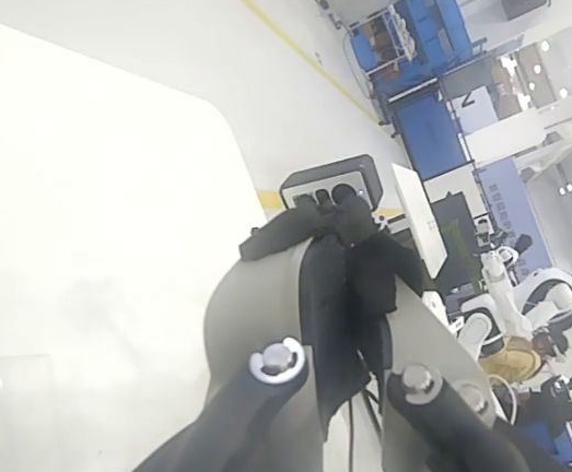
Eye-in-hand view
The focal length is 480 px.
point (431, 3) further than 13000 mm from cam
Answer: no
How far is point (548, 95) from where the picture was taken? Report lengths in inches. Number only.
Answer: 253.2
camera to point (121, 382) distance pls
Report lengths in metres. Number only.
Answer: 0.431
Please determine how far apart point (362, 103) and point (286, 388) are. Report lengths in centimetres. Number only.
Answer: 577.6
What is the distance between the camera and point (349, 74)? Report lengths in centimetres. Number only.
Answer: 552.6
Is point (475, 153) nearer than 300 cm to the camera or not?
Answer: no
